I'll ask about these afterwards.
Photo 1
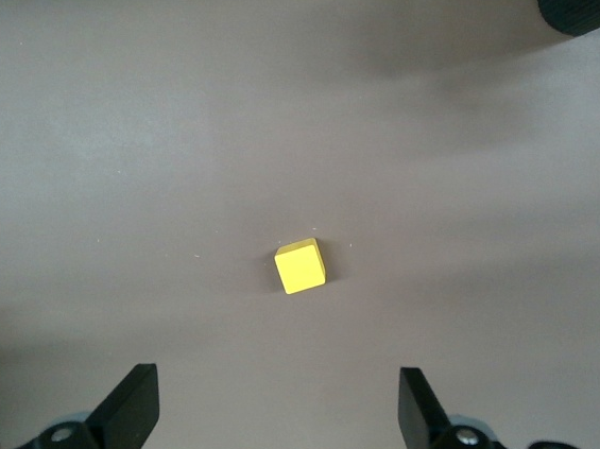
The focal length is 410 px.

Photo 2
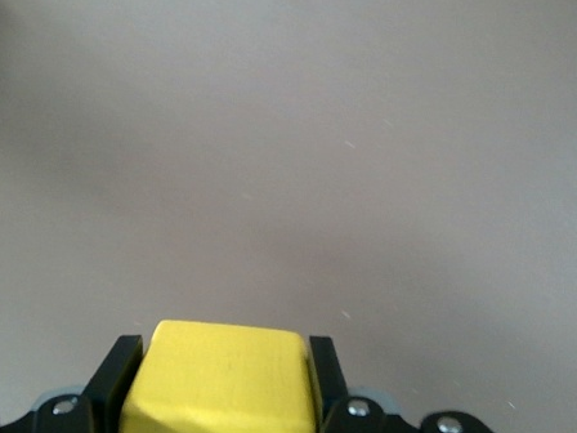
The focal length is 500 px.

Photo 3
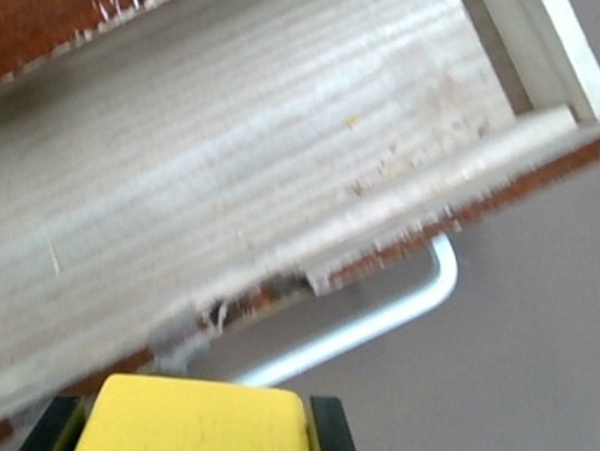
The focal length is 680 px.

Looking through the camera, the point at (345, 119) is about 31.6 centimetres away.
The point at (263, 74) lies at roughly 31.1 centimetres from the camera.
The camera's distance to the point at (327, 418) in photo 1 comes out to 56.6 centimetres.
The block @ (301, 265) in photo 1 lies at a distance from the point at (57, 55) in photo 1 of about 39.2 centimetres.
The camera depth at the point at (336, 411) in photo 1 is 56.3 centimetres.
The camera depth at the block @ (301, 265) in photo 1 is 48.0 centimetres.
